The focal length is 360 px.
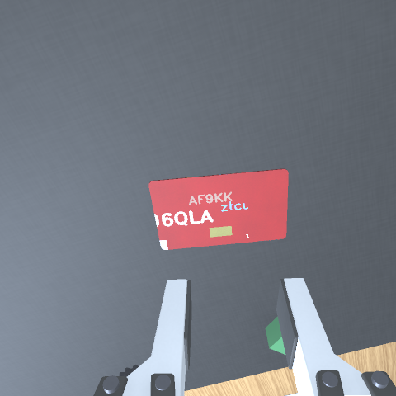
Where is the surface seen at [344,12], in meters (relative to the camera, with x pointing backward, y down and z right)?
(-0.172, -0.091, 0.072)

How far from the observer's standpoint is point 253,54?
0.18m

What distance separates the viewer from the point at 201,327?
29.0cm

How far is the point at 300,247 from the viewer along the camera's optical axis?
248 millimetres

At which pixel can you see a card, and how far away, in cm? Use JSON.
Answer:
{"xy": [220, 208], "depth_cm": 23.0}

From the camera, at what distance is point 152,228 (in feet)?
0.78

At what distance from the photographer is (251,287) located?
0.27 metres

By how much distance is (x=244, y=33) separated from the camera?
0.18m

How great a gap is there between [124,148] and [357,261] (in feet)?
0.59

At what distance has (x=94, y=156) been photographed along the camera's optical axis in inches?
8.30

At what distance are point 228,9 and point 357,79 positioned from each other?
78 mm

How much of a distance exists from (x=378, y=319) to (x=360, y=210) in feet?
0.38

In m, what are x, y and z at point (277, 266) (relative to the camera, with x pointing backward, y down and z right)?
(-0.257, 0.050, 0.058)

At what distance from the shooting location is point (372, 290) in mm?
271
